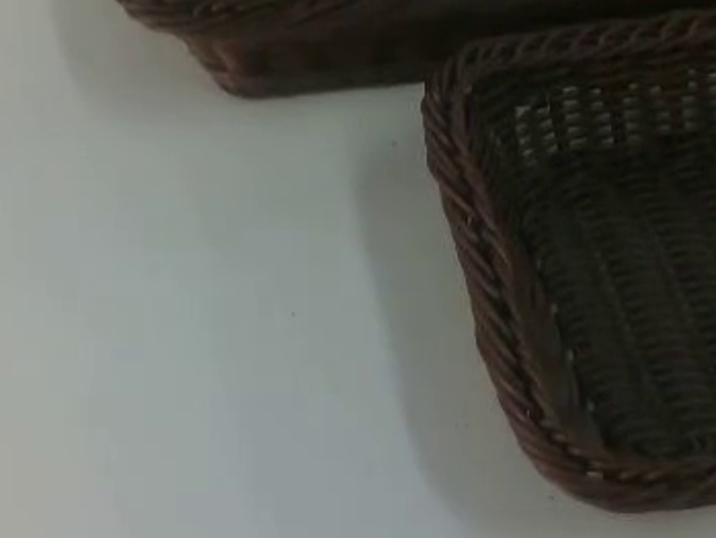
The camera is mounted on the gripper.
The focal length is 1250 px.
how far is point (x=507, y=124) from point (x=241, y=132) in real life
~0.115 m
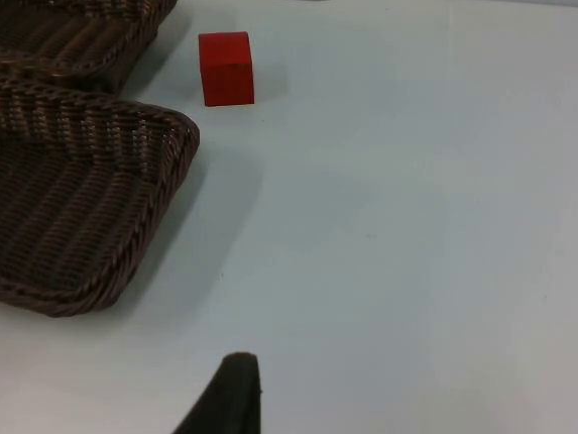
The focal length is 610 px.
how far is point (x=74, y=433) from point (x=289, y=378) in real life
~0.140 m
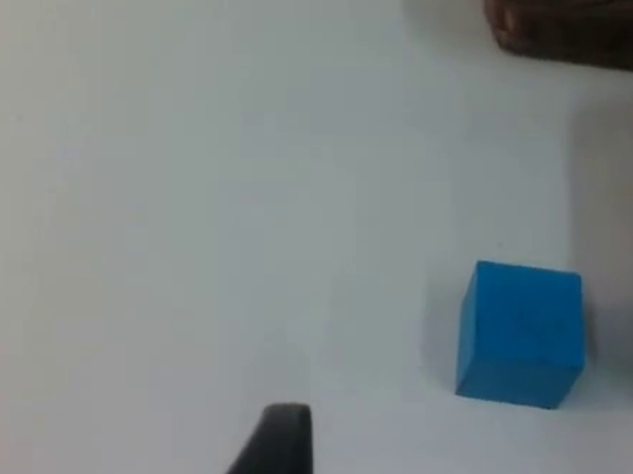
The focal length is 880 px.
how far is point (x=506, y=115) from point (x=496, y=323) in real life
~0.173 m
